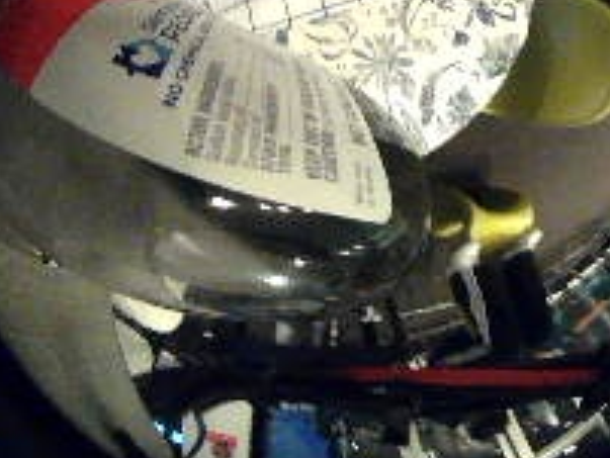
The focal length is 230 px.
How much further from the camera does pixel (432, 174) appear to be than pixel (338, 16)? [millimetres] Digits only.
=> 1054
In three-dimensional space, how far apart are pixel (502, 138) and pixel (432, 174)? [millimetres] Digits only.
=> 568
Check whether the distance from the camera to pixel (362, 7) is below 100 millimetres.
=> no
